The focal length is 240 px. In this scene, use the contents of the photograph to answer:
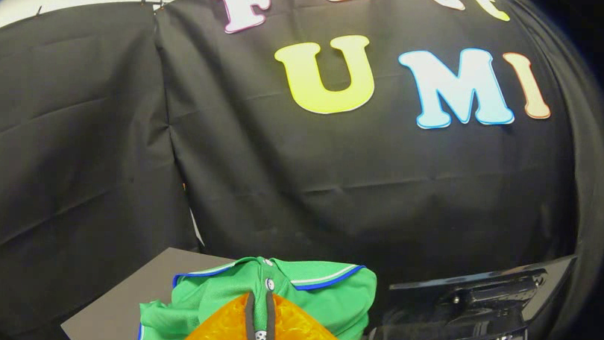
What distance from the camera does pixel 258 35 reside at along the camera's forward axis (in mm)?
807

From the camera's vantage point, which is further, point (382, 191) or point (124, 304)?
point (382, 191)

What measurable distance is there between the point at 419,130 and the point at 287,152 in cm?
47.2

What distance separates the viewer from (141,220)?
0.73 m

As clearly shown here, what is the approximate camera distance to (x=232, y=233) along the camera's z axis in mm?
964

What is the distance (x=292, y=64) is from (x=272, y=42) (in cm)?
13.9

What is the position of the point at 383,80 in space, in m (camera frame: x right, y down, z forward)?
(0.284, -0.355, 0.753)

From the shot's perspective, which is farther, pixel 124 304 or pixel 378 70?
pixel 378 70

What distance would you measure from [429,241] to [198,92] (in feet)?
3.56

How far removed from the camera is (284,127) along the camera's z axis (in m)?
0.86

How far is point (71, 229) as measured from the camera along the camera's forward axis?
498 mm

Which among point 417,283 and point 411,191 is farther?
point 411,191

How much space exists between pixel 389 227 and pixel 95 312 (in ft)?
2.92

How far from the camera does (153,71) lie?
0.80 metres

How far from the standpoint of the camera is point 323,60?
0.79m

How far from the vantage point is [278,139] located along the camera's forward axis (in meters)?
0.88

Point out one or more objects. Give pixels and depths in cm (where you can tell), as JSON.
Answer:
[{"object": "green polo shirt", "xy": [330, 294]}, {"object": "flat grey board", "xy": [118, 316], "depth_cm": 21.9}]

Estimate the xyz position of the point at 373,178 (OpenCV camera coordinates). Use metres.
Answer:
(0.249, 0.029, 0.819)
